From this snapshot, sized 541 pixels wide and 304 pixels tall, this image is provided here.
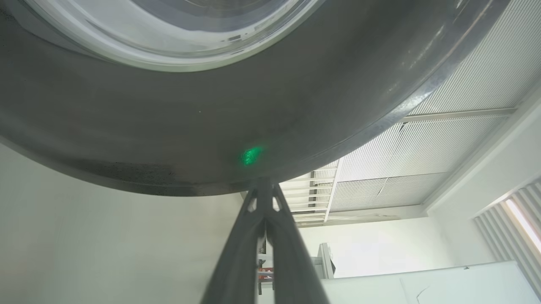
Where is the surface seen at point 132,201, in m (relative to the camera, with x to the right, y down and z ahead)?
(-0.434, 0.162, 0.632)

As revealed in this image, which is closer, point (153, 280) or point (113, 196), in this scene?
point (113, 196)

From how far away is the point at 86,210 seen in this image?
18.86 inches

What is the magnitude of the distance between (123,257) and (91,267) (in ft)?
0.337

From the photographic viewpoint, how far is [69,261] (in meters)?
0.427

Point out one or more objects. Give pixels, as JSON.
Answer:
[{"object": "large round washing machine door", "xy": [127, 126]}]

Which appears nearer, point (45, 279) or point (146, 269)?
point (45, 279)

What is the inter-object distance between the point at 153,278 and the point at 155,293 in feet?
0.178

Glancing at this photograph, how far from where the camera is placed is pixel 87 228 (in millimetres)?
479

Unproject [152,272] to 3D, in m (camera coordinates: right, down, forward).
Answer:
(-0.406, 0.421, 0.690)

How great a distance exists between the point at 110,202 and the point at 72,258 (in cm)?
15.4

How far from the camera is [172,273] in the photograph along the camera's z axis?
2.636 feet

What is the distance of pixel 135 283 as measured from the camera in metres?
0.610

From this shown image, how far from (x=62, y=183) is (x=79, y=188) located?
0.042m

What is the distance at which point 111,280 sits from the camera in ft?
1.730

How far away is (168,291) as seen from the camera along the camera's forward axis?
762 millimetres

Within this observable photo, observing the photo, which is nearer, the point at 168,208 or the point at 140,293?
the point at 140,293

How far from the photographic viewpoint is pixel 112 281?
529mm
